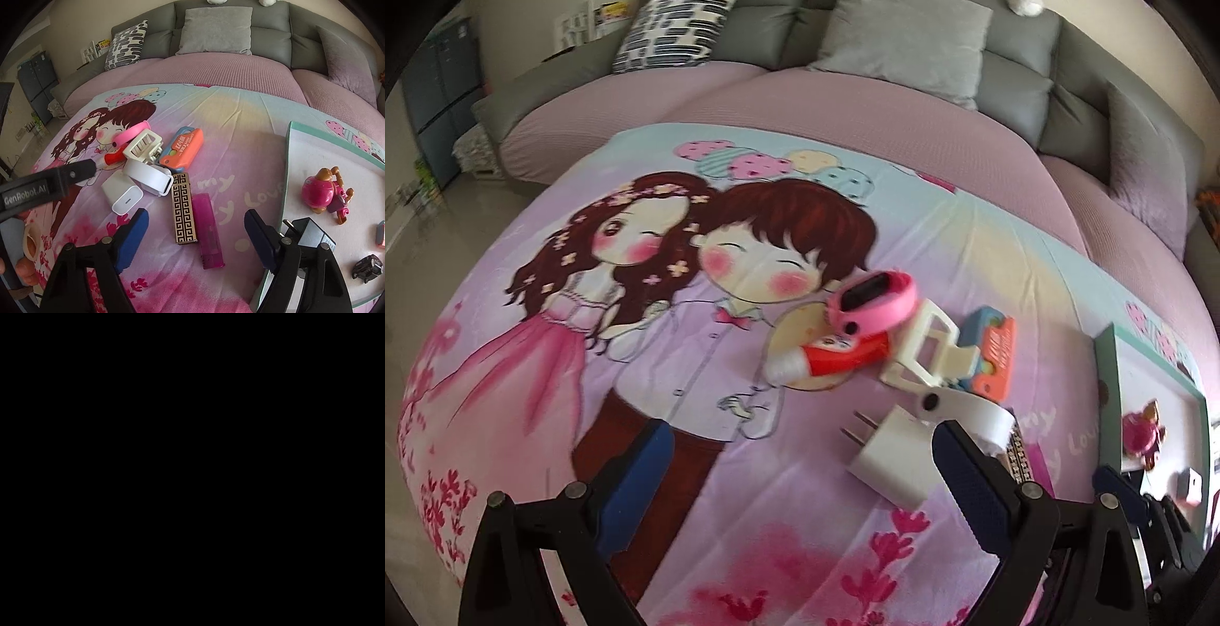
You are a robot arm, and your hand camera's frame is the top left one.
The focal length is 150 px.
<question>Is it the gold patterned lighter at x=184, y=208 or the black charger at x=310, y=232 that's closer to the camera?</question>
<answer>The black charger</answer>
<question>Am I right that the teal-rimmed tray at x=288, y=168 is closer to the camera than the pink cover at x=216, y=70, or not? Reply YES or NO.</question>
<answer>YES</answer>
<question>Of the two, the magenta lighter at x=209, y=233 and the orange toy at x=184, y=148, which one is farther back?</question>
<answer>The orange toy</answer>
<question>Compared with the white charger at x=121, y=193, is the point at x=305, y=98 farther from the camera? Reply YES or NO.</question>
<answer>YES</answer>
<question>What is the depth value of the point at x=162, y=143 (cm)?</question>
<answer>20.5 centimetres</answer>
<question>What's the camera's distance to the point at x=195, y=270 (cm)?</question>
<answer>11.7 centimetres</answer>
